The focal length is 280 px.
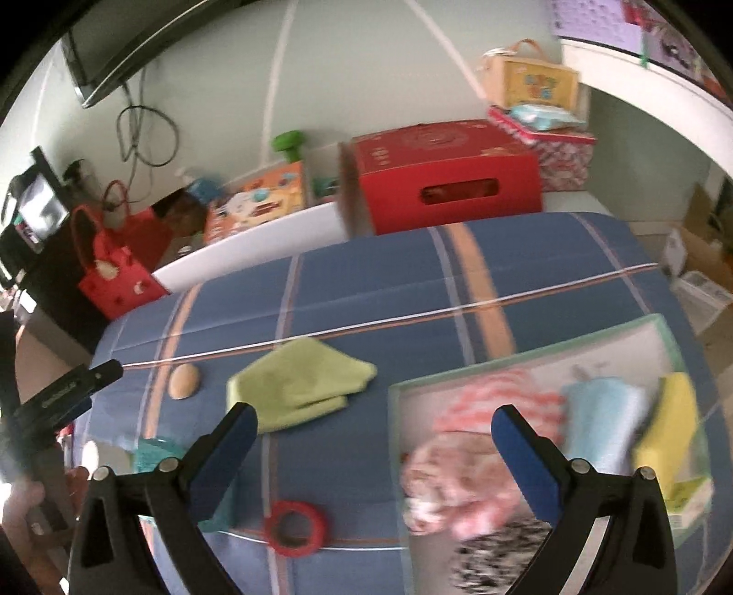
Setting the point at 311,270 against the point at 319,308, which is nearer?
the point at 319,308

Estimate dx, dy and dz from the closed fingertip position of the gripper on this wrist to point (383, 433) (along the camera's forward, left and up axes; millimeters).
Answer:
(100, -9, -58)

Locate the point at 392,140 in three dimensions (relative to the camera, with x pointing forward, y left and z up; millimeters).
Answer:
(491, -44, 375)

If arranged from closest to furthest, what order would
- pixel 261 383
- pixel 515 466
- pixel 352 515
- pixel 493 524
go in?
pixel 515 466
pixel 493 524
pixel 352 515
pixel 261 383

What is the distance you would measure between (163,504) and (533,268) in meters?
0.362

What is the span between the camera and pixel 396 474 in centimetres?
20.6

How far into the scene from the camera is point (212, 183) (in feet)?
1.897

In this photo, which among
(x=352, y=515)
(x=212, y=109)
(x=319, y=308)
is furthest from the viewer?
(x=212, y=109)

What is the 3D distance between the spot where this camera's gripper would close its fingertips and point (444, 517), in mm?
104

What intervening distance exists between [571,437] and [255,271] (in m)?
0.439

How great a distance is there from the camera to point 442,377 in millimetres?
216

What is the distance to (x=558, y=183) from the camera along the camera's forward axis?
468mm

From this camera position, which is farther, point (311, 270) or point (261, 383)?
point (311, 270)

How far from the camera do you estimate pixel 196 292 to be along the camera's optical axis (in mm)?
413

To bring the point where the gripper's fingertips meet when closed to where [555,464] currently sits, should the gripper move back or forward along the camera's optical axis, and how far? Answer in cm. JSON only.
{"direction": "back", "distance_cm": 6.6}

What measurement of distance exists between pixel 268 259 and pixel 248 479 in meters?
0.344

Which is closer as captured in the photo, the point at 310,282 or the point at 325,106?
the point at 310,282

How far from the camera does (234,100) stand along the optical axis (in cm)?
43.8

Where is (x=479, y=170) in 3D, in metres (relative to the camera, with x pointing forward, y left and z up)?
(0.402, -0.185, 0.260)

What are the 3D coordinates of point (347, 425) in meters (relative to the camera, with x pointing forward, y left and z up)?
(0.239, 0.021, -0.091)

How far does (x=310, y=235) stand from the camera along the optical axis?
42.3 cm

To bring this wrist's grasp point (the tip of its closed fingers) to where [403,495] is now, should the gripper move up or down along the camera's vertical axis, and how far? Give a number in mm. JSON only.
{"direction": "down", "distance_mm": 87}

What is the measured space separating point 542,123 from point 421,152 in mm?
256

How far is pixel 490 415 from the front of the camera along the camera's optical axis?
166 millimetres

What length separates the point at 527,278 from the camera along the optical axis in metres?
0.283

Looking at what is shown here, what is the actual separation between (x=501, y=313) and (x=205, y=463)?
10.88 inches

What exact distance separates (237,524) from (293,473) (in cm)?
8.8
